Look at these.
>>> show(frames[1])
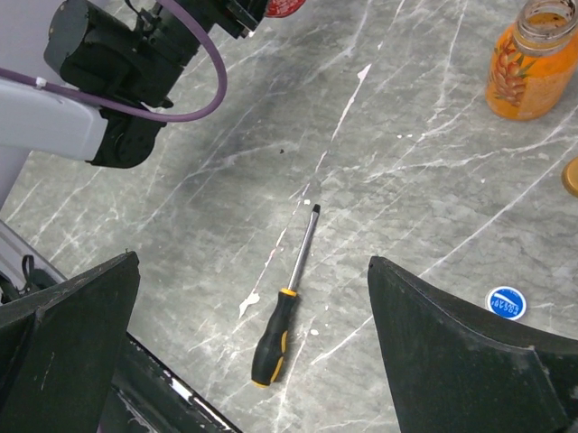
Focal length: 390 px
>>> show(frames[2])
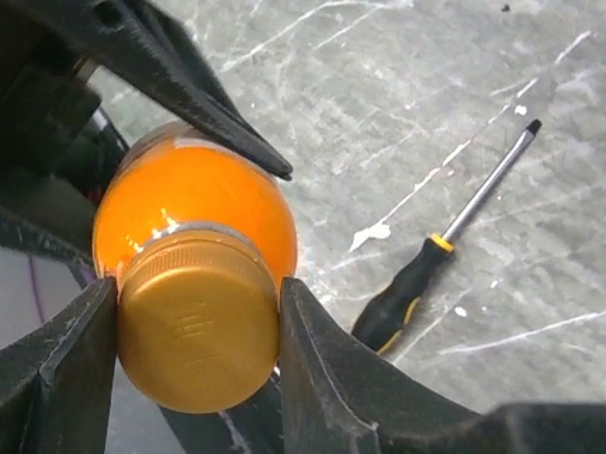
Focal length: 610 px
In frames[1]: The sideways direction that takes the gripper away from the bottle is left.
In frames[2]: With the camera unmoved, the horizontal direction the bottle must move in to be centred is right.
